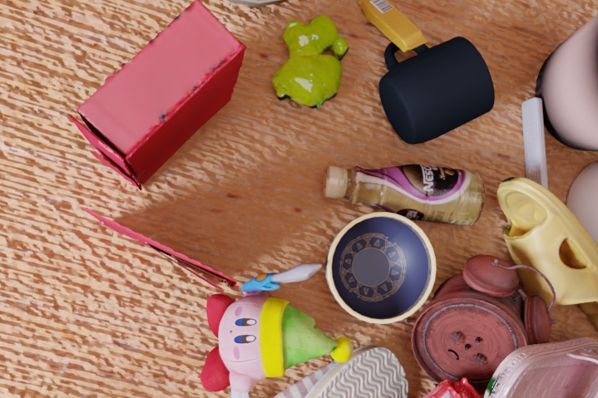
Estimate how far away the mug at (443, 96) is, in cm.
79.8
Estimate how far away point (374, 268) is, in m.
0.762
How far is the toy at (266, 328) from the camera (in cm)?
74.8
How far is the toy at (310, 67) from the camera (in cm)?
78.7
